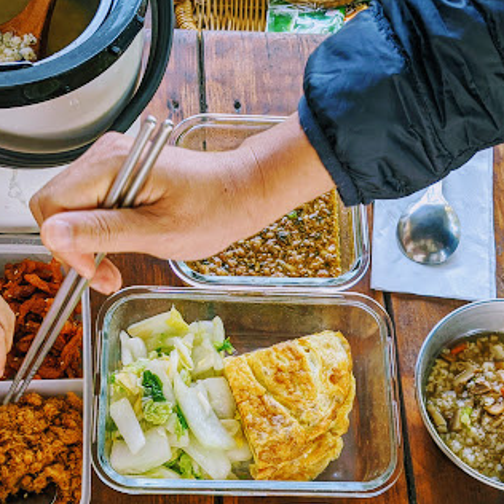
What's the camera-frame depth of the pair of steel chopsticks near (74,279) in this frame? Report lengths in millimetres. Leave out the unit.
599
